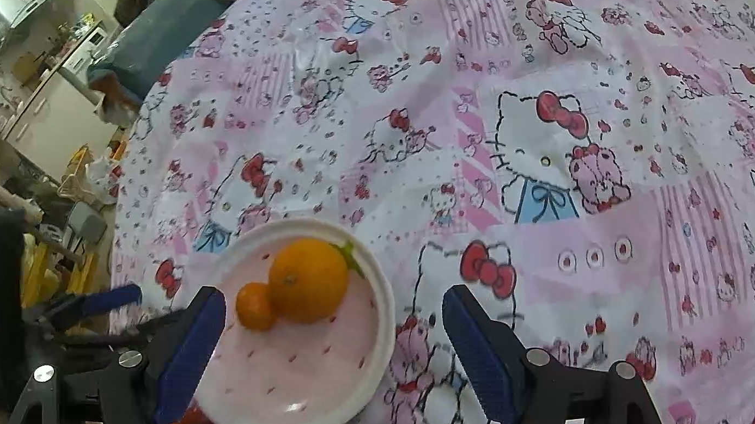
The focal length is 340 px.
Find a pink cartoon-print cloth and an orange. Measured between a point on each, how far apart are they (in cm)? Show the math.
Pink cartoon-print cloth: pixel (548, 121), depth ≈ 24.2 cm
Orange: pixel (309, 273), depth ≈ 24.0 cm
Gap across the image ≈ 23.7 cm
Depth gap = 24.2 - 24.0 = 0.2 cm
Straight-line distance = sqrt(gap across the image^2 + depth gap^2) = sqrt(23.7^2 + 0.2^2) = 23.7 cm
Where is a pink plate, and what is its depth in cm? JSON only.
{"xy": [285, 386], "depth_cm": 24.5}
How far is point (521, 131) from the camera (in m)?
0.255
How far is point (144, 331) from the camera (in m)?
0.168
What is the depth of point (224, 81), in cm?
48.1
